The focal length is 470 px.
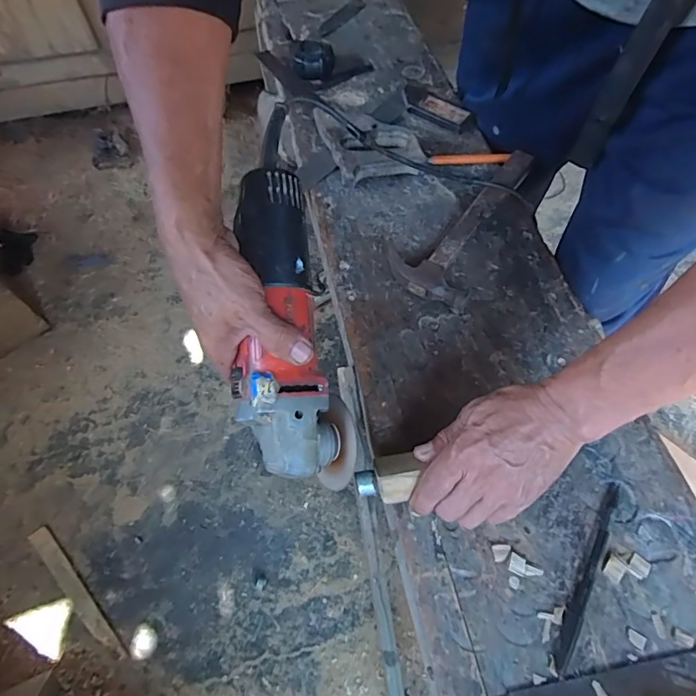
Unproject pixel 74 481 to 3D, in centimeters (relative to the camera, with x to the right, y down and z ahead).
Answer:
(-51.1, 25.0, 88.1)

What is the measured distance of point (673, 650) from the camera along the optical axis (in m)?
0.344

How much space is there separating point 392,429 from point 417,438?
0.024 metres

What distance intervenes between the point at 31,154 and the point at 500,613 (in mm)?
1500

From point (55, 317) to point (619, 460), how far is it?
112.4 cm

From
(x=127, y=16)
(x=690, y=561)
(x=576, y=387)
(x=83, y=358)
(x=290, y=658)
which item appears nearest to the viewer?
(x=127, y=16)

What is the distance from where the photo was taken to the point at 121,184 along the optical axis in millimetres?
1238

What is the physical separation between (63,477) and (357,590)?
0.584 m

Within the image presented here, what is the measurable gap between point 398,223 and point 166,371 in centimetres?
64.3

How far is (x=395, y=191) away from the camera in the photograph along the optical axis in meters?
0.603

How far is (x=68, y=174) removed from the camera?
1.237 m

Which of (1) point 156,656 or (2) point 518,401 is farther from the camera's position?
(1) point 156,656

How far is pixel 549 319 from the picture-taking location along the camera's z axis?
0.500m

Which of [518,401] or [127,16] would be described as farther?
[518,401]

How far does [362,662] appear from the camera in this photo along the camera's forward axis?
2.387 feet

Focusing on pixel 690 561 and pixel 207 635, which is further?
pixel 207 635

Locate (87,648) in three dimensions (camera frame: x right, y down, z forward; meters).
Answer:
(-0.409, 0.471, 0.738)

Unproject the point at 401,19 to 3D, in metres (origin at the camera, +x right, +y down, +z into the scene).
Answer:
(0.094, -0.582, 0.834)

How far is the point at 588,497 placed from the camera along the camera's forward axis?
404mm

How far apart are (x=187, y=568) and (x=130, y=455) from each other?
0.244m

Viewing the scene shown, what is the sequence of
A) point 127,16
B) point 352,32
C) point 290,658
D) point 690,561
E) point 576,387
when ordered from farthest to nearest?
point 352,32, point 290,658, point 690,561, point 576,387, point 127,16

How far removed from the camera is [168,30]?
0.287 m

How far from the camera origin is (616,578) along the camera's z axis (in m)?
0.369
